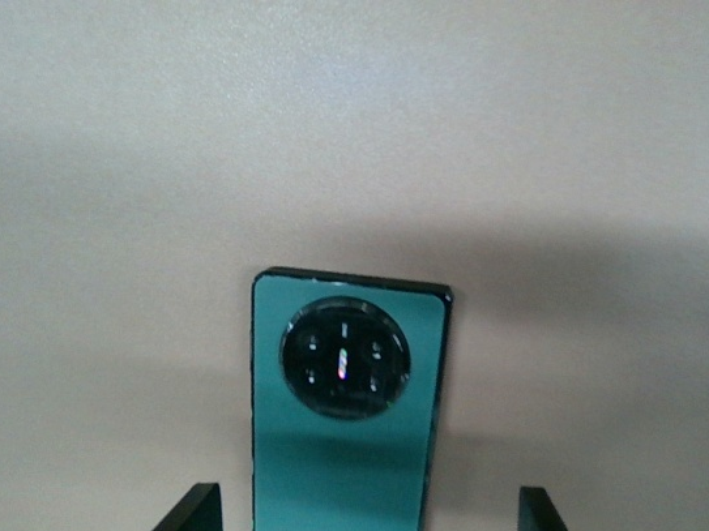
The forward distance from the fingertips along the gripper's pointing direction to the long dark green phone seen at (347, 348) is 0.020 metres.
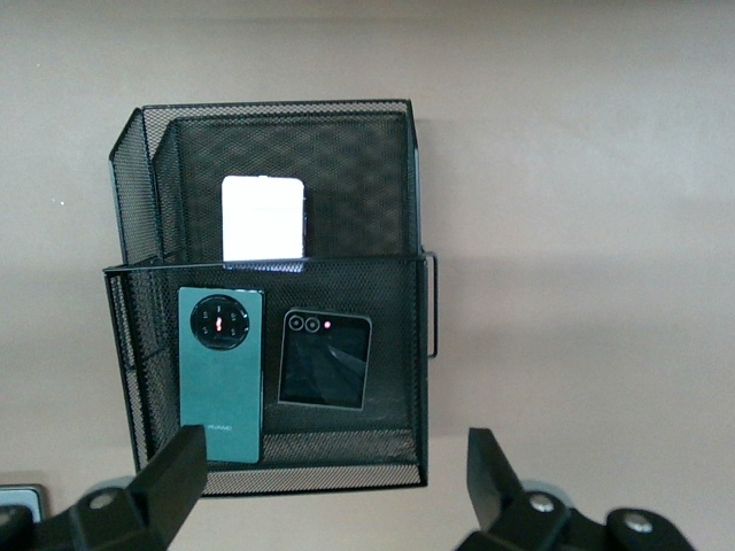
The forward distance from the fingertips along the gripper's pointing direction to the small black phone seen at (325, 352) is 0.199 metres.
